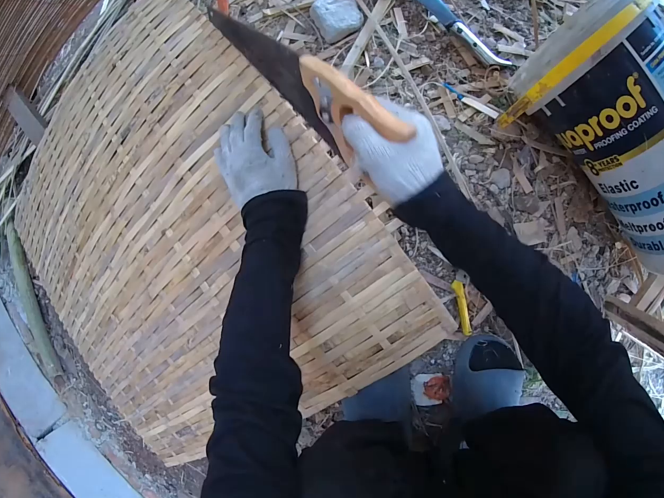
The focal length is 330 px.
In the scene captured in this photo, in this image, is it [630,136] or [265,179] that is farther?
[265,179]

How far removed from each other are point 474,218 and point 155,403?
2.641ft

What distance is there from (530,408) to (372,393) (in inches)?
10.54

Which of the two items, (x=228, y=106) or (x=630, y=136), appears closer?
(x=630, y=136)

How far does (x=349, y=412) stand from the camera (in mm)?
528

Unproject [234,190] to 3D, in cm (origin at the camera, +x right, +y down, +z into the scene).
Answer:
(-14.5, -8.7, 46.3)

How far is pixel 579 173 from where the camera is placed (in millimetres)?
442

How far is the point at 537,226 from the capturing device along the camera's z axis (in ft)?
1.552

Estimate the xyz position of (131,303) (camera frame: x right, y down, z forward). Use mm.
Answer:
(-449, 117, 619)

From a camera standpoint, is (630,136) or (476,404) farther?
(476,404)

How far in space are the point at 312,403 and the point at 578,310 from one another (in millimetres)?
455

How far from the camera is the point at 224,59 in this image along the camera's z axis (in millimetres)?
474

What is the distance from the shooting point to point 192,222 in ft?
1.764

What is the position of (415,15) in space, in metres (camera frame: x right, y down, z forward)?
(0.155, -0.452, 0.492)

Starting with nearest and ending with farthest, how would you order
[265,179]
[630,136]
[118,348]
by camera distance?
1. [630,136]
2. [265,179]
3. [118,348]

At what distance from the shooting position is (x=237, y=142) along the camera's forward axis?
45.1 centimetres

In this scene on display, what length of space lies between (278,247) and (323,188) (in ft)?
0.397

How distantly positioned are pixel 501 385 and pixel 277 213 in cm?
46.6

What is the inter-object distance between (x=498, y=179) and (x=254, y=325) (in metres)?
0.442

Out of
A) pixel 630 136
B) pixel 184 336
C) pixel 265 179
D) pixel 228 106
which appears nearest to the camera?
pixel 630 136

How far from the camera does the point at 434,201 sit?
0.292 m

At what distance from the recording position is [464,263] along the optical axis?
30.7cm

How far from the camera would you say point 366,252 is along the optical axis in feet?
1.546
